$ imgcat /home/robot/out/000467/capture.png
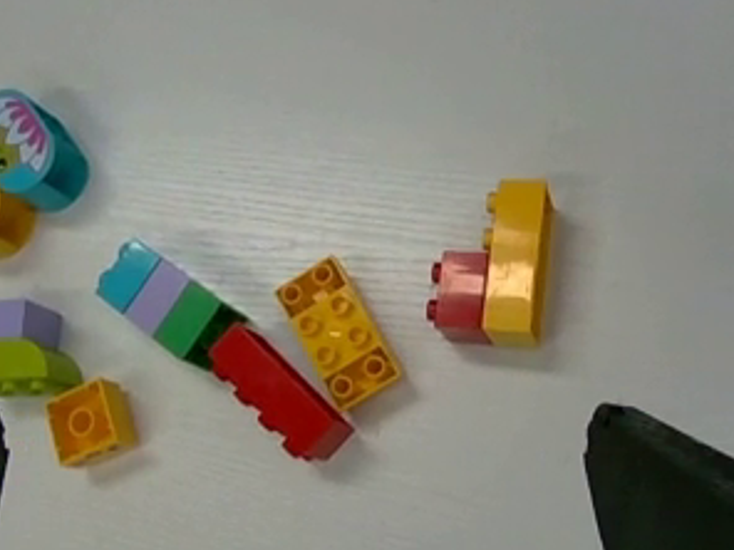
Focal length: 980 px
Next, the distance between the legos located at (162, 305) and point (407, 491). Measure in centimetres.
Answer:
13.3
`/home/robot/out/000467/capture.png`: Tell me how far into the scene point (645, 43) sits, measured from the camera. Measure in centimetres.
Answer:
43.5
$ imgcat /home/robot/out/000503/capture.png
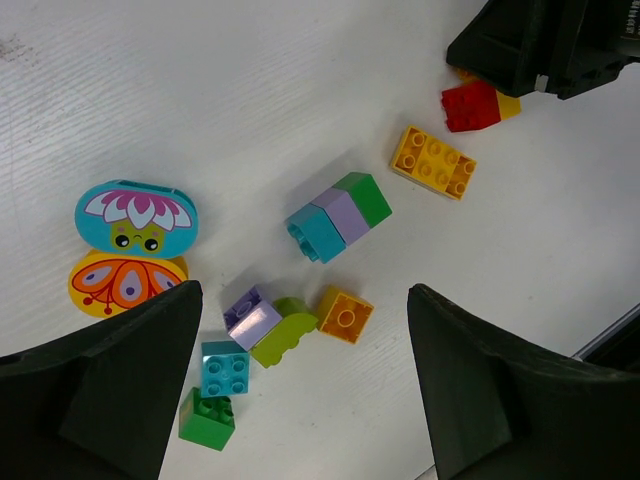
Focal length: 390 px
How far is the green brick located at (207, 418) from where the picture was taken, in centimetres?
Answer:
25.0
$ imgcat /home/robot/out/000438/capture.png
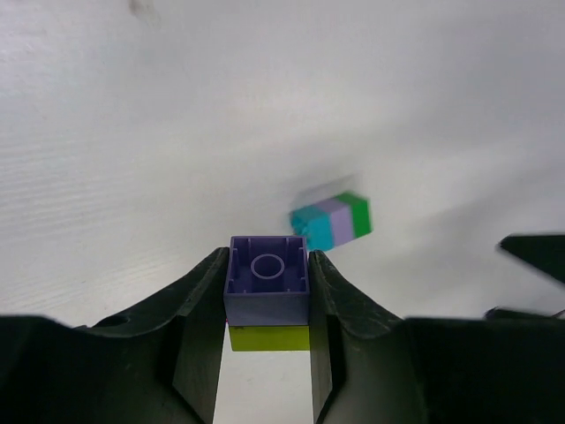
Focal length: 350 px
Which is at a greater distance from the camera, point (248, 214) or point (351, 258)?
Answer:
point (351, 258)
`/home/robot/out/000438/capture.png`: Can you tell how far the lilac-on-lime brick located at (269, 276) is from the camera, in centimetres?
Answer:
12.7
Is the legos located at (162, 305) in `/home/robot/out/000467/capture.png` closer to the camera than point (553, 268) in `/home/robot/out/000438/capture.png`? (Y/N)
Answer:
N
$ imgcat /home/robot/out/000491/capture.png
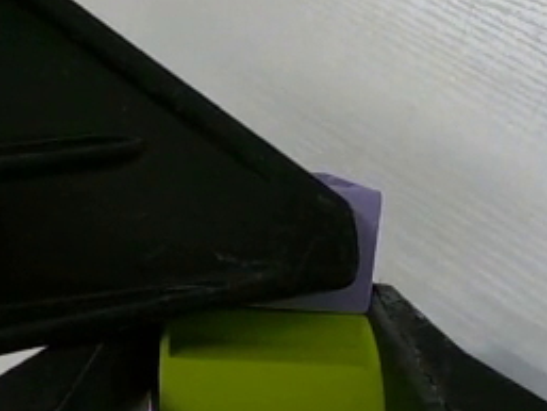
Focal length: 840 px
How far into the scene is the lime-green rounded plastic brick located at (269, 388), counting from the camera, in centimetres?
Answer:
11.3
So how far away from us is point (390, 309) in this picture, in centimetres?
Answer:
12.6
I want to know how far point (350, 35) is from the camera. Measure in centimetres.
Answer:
33.3
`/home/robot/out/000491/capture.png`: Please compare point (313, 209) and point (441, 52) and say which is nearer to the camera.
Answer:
point (313, 209)
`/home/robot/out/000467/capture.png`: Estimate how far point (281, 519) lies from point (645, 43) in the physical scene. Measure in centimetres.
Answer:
26.0
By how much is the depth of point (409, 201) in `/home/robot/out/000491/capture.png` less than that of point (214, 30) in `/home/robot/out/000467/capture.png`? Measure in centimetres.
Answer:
18.2
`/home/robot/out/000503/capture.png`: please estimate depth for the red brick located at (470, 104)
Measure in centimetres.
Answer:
27.1
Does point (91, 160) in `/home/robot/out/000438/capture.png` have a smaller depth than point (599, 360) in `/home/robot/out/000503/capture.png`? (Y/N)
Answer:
Y
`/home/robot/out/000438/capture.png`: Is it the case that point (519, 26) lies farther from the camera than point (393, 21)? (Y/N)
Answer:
Y
